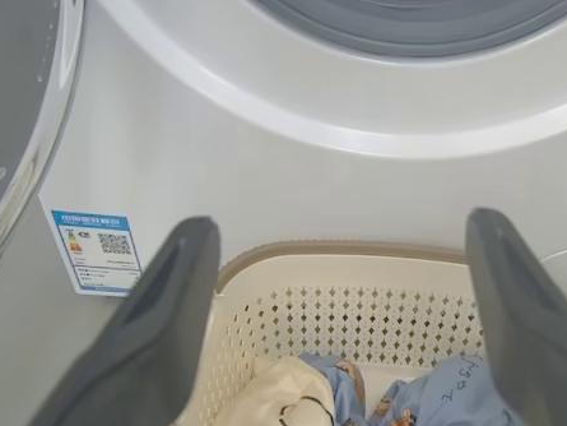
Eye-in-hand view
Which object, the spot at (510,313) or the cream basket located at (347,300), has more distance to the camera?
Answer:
the cream basket located at (347,300)
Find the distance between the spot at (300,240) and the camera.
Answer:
about 52.4 cm
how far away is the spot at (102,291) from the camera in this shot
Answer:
about 62.7 cm
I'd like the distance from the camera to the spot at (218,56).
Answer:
about 44.1 cm
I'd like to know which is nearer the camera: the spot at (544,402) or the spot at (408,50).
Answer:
the spot at (544,402)
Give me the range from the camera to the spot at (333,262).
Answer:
about 53.0 cm
